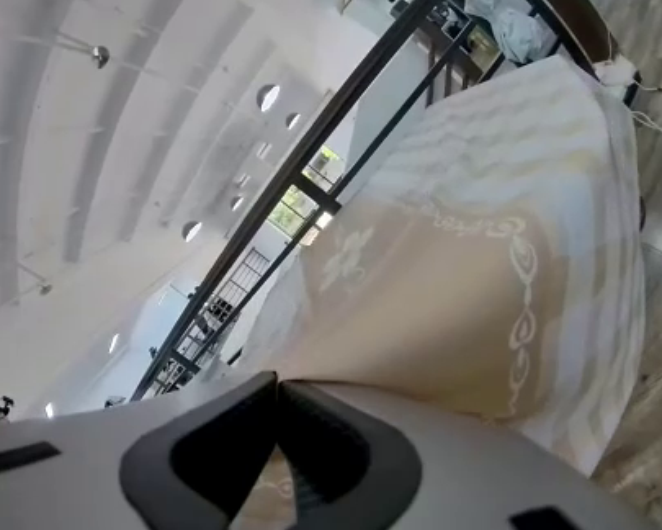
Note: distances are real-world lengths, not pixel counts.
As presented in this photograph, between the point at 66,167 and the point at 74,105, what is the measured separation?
899 millimetres

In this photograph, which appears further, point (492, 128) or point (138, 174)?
point (138, 174)

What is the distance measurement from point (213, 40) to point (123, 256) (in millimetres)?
4404

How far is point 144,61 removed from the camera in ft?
6.72

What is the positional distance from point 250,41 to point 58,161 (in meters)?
3.79

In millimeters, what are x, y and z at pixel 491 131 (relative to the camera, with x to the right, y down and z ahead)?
(262, -203, 344)

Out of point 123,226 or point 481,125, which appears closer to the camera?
point 481,125

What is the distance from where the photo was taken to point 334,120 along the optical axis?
2.754 feet

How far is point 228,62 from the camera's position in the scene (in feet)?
10.95

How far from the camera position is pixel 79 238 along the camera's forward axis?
2859 mm

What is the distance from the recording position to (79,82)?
4.754 feet

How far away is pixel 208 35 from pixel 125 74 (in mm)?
1488

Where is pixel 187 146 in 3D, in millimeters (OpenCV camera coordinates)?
(-2738, -2354, 3986)

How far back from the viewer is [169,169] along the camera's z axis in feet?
13.00

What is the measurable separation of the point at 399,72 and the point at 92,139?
386.8 cm

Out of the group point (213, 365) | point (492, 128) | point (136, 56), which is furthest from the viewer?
point (136, 56)

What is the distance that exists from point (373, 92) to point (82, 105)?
335.1 cm

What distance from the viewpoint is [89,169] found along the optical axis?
2.37m

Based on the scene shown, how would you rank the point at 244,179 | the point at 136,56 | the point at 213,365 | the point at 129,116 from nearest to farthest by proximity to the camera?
1. the point at 213,365
2. the point at 136,56
3. the point at 129,116
4. the point at 244,179

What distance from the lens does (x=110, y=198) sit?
3099 millimetres

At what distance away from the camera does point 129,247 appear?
405.8cm

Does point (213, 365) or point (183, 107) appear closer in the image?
point (213, 365)

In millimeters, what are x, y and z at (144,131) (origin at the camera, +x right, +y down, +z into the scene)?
(-2905, -2176, 2927)
